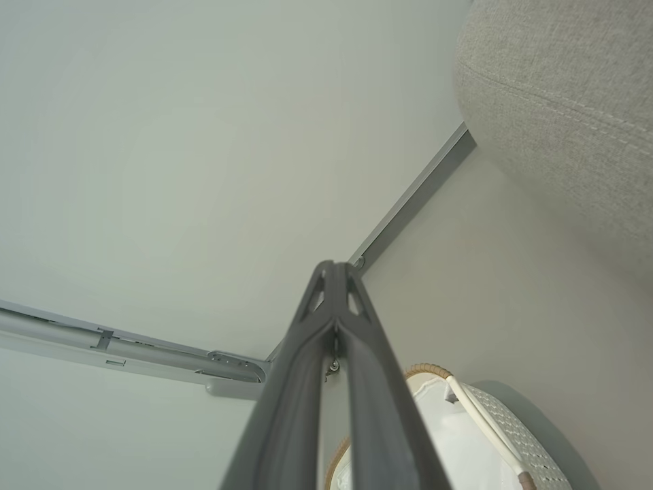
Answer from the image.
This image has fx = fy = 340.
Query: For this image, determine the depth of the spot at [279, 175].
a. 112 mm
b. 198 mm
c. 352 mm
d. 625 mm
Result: d. 625 mm
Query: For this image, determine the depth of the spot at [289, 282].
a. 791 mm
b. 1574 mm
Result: a. 791 mm
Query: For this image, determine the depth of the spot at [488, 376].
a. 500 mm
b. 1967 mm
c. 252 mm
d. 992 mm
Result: a. 500 mm
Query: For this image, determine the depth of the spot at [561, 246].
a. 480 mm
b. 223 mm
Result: a. 480 mm
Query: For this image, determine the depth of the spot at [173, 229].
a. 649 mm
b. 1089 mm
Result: a. 649 mm
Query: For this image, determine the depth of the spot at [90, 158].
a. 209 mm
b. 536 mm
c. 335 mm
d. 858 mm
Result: b. 536 mm
